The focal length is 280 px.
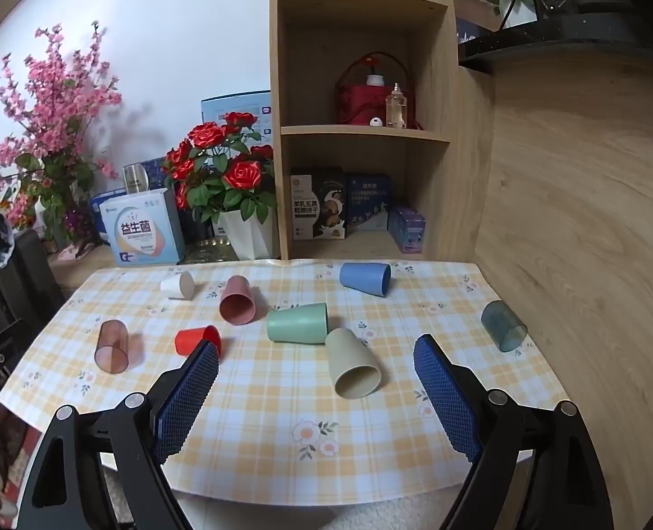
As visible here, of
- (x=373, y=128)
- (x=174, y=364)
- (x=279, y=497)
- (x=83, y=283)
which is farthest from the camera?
(x=83, y=283)

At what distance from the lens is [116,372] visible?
1.250 feet

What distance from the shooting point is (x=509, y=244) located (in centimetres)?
56.8

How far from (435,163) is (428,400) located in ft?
1.974

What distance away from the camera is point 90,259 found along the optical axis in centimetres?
84.1

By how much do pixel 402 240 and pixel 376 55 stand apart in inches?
24.72

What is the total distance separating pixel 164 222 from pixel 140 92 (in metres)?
0.598

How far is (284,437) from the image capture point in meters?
0.326

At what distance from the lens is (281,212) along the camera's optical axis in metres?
0.660

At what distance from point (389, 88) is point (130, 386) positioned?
0.955 meters

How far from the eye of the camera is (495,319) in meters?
0.473

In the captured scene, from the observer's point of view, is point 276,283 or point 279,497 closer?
point 279,497

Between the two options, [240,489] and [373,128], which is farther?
[373,128]

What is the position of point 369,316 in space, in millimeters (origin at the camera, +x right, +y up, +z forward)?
(89, -105, 560)

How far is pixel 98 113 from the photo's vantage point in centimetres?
75.3

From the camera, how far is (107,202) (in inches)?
26.87

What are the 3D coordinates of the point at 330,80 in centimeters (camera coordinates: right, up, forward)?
(2.1, 61.8, 78.8)

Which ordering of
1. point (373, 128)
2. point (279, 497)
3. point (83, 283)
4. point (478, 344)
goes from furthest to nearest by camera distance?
point (83, 283) > point (373, 128) > point (478, 344) > point (279, 497)

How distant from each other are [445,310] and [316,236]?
0.504 metres

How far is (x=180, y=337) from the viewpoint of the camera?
0.422 metres

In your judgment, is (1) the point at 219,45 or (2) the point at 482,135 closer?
(2) the point at 482,135

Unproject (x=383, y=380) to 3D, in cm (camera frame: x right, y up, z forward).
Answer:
(9.3, -18.5, 41.6)

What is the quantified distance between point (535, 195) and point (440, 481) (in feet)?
1.819
